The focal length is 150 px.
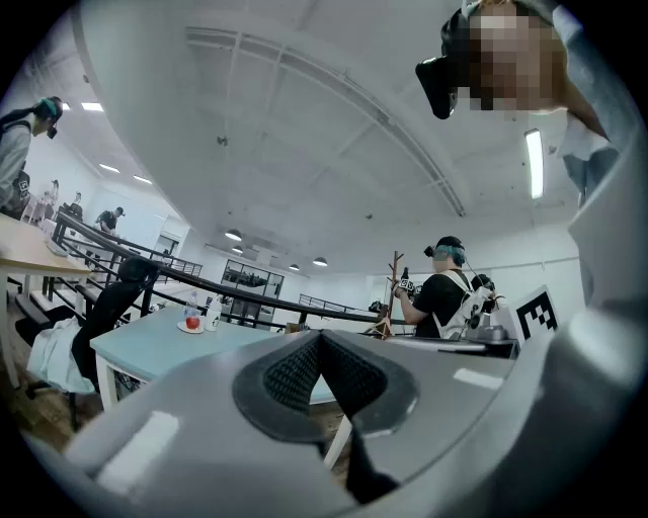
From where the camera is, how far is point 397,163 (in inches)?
103.43

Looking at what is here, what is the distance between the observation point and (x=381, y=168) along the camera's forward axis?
282.7 cm
